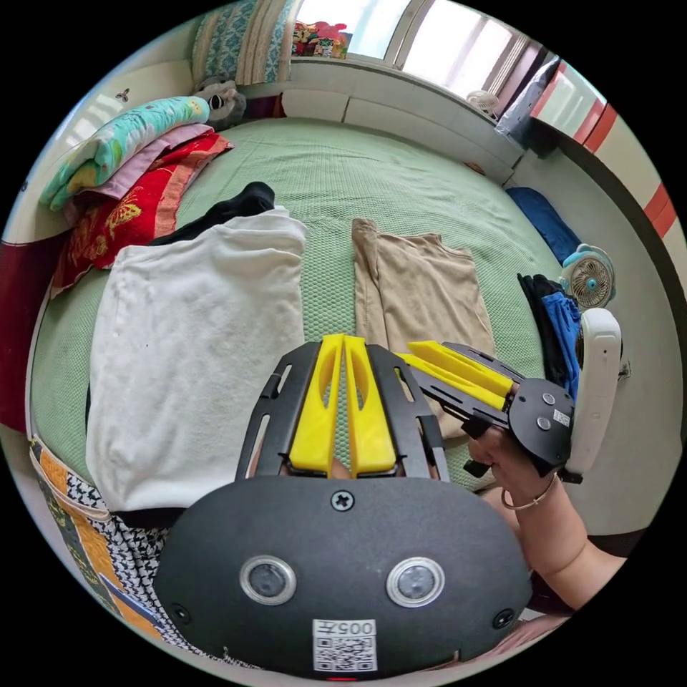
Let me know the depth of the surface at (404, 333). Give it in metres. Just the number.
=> 0.338
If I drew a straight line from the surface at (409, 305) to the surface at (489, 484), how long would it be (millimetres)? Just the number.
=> 438
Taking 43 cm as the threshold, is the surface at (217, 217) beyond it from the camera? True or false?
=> false
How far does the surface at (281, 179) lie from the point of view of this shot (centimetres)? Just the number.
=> 46.2
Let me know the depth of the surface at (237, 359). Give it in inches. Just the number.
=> 8.5
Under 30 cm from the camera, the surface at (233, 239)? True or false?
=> true
